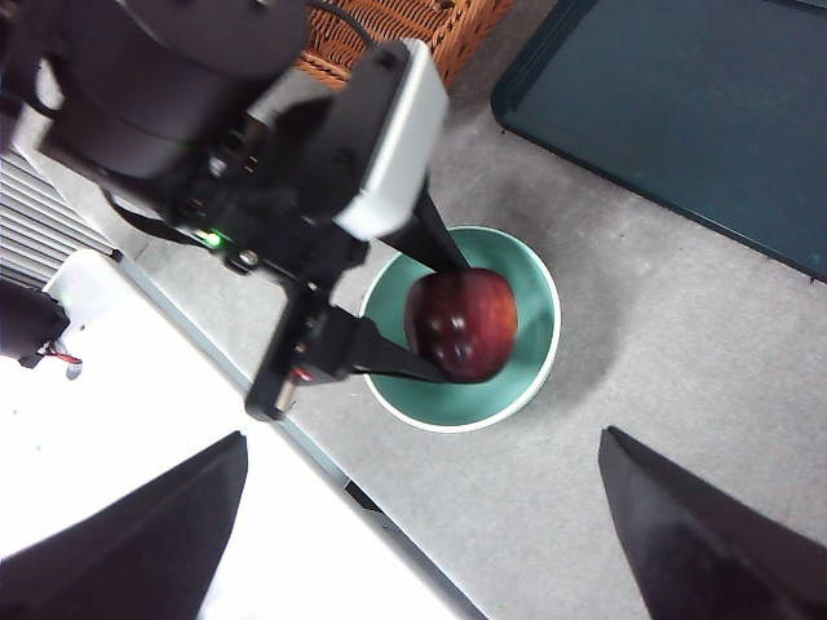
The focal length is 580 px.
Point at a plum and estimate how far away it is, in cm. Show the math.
Location: (461, 324)
Edge pixels: (405, 325), (517, 325)
Span in pixels = 517 − 405 = 112 px
True span ≈ 5.7 cm
Depth = focal length × true span ÷ span in pixels = 580 × 5.7 ÷ 112 = 29.5 cm
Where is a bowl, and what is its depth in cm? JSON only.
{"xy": [530, 286], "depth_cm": 33.3}
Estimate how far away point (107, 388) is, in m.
0.471
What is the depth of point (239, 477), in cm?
11.8
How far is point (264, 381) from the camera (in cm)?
22.9
